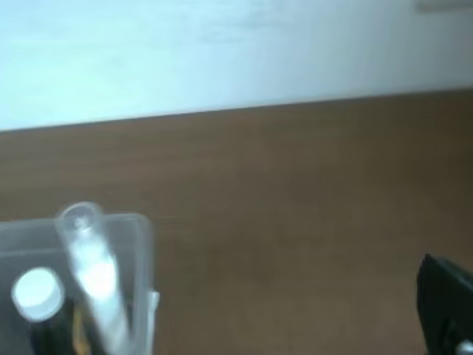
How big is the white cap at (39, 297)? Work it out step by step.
True size ≈ 3.4 cm
Edges: (27, 272), (49, 316)
Size in pixels = √((49 − 27)² + (316 − 272)²) = 49 px
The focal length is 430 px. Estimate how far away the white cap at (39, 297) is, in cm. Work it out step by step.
Distance from the camera = focal length × true size / size in pixels = 430 × 3.4 / 49 = 29.8 cm
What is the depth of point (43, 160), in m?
0.61
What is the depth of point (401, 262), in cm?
41.2
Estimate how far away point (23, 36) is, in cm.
61.2
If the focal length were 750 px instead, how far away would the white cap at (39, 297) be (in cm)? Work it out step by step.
Distance from the camera = focal length × true size / size in pixels = 750 × 3.4 / 49 = 52.0 cm
